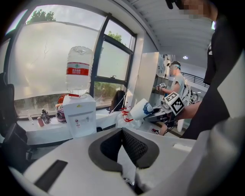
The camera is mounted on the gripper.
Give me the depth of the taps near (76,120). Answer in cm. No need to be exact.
47 centimetres
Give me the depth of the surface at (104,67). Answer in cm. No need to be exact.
106 centimetres
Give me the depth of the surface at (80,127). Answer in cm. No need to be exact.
52 centimetres
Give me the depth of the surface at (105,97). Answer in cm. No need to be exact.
136 centimetres
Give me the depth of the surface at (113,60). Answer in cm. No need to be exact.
112 centimetres
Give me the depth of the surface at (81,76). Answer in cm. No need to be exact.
42 centimetres
